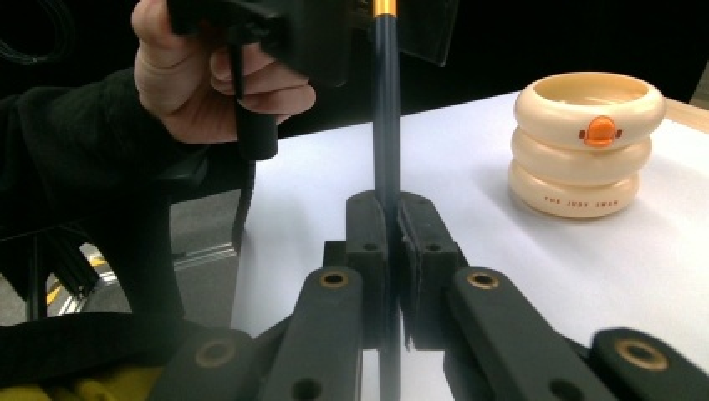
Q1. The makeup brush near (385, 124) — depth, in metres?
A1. approx. 0.09 m

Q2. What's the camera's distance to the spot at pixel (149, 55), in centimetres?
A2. approx. 20 cm

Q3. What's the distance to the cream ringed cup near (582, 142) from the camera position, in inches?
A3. approx. 10 in

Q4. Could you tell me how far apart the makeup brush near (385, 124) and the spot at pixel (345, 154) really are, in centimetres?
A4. approx. 39 cm

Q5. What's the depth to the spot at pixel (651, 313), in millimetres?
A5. approx. 223 mm

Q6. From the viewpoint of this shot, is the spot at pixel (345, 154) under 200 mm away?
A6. no

